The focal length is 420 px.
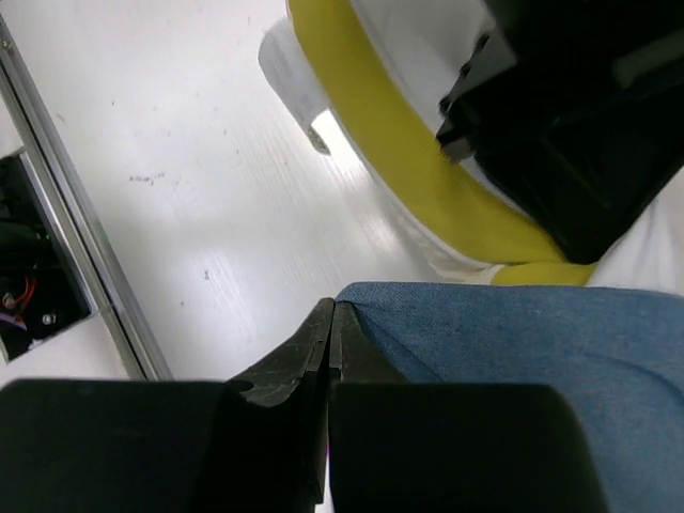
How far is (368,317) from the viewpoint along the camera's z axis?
13.8cm

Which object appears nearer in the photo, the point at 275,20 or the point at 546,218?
the point at 546,218

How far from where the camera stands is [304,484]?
69 mm

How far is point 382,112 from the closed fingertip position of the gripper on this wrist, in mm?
93

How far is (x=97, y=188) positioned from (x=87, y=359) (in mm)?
186

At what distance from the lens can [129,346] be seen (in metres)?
0.447

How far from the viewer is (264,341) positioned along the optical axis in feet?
1.407

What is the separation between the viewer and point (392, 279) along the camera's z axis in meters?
0.414

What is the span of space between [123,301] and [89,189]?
0.424ft

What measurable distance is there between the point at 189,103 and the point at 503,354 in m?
0.420

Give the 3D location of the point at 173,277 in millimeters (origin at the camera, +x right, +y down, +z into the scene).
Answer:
(-188, 25, 442)

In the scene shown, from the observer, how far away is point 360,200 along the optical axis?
41.6 centimetres

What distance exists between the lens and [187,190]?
1.444 ft

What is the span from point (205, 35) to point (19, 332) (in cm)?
38.2

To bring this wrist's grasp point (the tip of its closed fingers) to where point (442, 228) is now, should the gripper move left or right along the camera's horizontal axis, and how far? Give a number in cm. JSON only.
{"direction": "right", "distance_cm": 4.8}

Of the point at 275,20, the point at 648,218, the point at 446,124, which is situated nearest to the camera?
the point at 446,124

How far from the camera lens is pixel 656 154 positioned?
0.126m

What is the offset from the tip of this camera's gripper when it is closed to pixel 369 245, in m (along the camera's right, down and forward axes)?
(0.023, -0.027, 0.266)

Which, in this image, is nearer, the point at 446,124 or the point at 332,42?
the point at 446,124

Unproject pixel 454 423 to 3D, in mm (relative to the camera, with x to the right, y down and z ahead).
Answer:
(8, 13, 31)

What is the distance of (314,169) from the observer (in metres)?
0.423

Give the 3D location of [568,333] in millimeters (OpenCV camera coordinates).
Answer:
(74, 28, 143)

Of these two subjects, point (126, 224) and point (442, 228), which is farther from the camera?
point (126, 224)

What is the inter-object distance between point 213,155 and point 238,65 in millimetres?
97

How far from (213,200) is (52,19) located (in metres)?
0.278

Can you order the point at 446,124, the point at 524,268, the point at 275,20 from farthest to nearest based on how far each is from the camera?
the point at 275,20
the point at 524,268
the point at 446,124

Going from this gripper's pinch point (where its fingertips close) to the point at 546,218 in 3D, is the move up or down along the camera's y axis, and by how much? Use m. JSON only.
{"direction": "up", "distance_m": 0.032}
